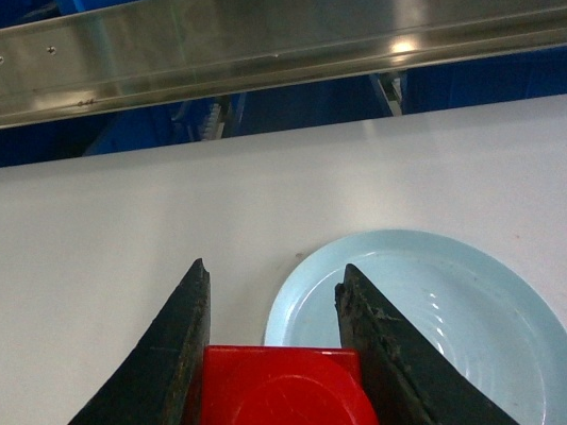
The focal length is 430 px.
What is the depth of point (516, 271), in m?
0.305
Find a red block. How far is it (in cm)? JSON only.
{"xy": [274, 387], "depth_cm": 6.8}
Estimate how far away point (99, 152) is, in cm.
66.5
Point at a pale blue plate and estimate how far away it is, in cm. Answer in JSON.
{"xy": [460, 307], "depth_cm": 29.1}
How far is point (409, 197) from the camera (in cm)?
37.7
